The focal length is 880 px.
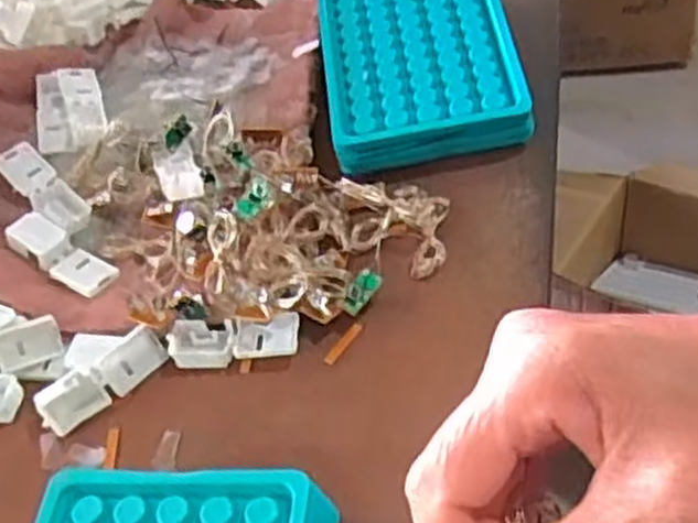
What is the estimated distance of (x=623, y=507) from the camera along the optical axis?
0.652 feet

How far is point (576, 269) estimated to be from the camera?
118.0cm

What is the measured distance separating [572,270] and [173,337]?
2.899 feet

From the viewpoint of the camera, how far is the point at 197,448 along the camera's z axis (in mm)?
358

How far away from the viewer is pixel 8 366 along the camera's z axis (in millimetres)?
390

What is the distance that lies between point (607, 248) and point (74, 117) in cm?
85.8

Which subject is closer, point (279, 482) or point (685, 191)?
point (279, 482)

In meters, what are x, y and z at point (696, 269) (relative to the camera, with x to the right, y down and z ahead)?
(0.475, 0.011, 1.189)

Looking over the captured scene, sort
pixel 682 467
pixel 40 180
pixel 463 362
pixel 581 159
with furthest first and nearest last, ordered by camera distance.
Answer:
1. pixel 581 159
2. pixel 40 180
3. pixel 463 362
4. pixel 682 467

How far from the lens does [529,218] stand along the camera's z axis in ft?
1.314

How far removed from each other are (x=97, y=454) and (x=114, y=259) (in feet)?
0.309

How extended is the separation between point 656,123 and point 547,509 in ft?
4.150

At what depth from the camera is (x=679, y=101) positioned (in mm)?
1415

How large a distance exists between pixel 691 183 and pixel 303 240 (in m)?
0.902

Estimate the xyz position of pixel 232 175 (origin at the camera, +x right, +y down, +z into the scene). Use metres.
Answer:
(-0.054, -0.040, 0.410)

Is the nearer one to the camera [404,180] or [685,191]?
[404,180]

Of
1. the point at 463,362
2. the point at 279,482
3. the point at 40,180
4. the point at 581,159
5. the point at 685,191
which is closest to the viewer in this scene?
the point at 279,482

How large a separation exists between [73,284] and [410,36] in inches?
8.25

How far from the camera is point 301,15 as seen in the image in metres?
0.518

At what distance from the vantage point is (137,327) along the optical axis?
1.262 ft

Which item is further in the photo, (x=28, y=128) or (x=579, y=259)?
(x=579, y=259)

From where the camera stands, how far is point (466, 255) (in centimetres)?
39.5

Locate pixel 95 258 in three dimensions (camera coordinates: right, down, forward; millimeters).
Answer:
(-118, -2, 411)
